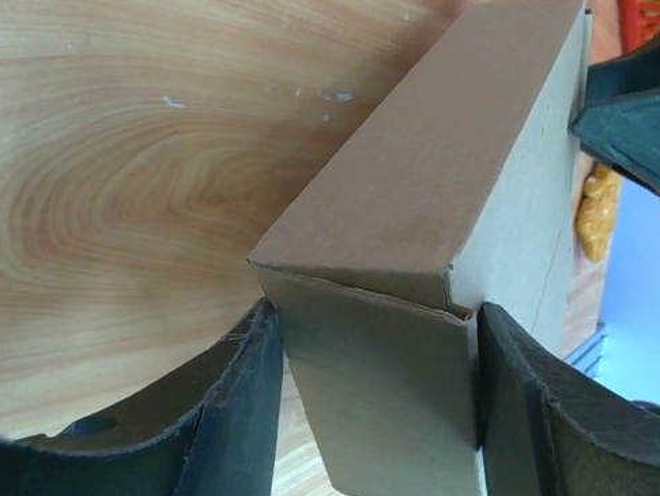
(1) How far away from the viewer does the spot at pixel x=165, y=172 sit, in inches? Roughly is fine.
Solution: 7 in.
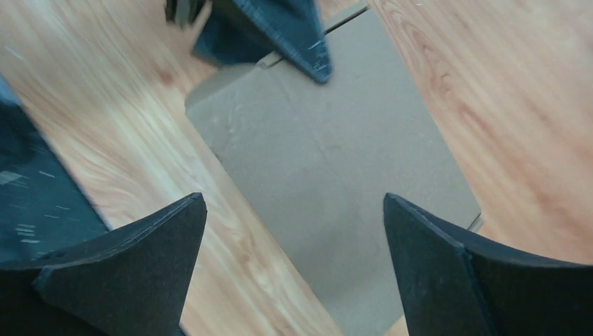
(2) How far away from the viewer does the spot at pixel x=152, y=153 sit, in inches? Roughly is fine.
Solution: 11 in.
